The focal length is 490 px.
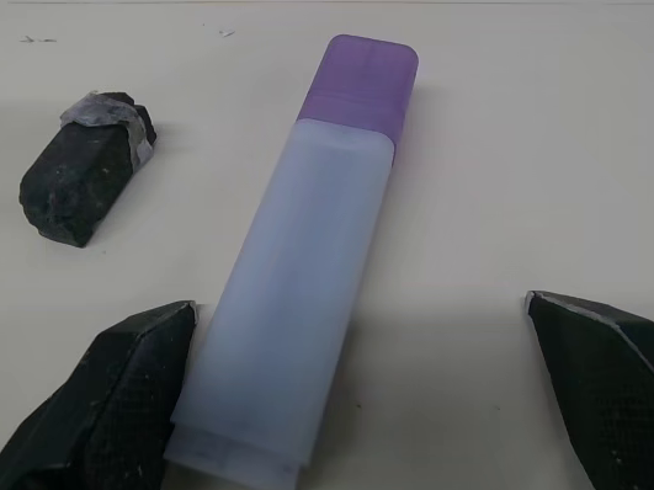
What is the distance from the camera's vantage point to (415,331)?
10.0 cm

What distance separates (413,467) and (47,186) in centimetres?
9.3

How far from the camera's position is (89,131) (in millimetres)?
112

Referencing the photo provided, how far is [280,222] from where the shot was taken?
9.6 centimetres

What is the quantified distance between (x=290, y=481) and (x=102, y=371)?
3.3 centimetres

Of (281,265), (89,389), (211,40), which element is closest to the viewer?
(89,389)

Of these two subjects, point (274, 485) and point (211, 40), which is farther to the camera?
point (211, 40)

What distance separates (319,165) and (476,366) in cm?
5.2

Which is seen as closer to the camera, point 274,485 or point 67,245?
point 274,485

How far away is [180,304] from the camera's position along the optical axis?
8.5cm

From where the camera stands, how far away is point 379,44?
124mm

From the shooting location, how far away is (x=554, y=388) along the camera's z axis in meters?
0.089

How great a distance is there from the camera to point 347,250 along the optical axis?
9.3 cm

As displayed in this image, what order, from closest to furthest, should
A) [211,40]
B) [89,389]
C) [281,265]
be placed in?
[89,389]
[281,265]
[211,40]

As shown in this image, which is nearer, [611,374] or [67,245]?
[611,374]

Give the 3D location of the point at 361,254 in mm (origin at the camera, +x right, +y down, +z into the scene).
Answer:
(7, 2, 95)

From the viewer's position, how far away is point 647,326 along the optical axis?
0.072 m

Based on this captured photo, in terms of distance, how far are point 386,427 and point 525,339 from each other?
35 mm

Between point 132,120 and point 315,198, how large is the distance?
52 mm

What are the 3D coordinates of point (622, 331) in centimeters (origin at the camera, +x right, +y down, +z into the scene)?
(4.3, 1.3, 7.1)

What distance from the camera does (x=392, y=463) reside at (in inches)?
3.35

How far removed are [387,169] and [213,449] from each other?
0.215 ft

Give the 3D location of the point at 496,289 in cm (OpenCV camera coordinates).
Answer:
(3.7, 1.0, 10.6)
